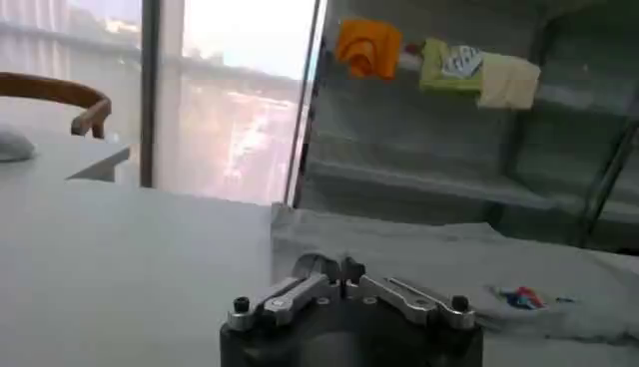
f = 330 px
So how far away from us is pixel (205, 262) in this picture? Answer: Roughly 34.1 cm
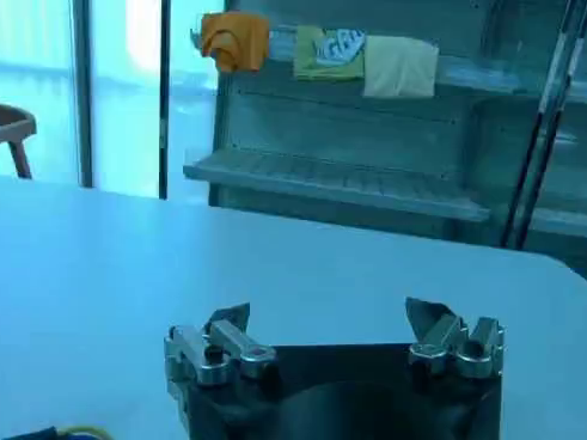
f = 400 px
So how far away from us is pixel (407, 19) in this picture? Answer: Roughly 138.0 cm
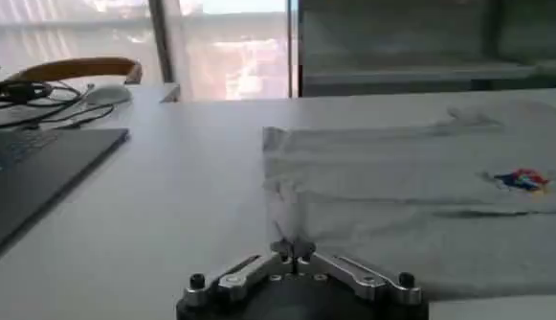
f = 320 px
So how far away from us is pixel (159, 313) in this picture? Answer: Roughly 21.8 cm
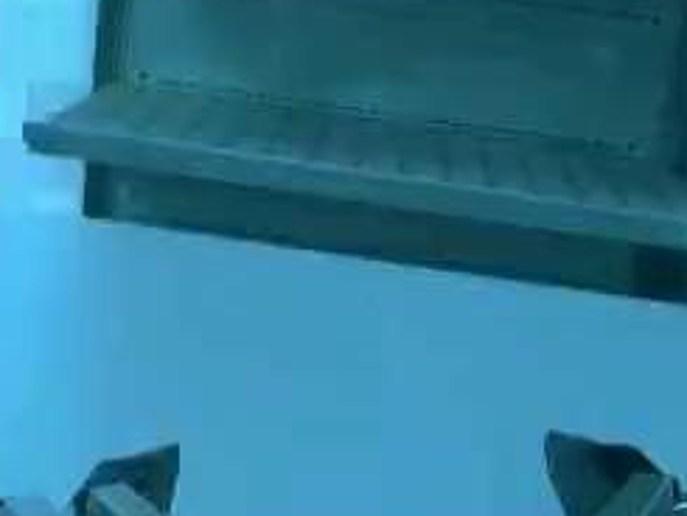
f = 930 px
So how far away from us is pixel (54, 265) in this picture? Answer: Roughly 53.9 cm
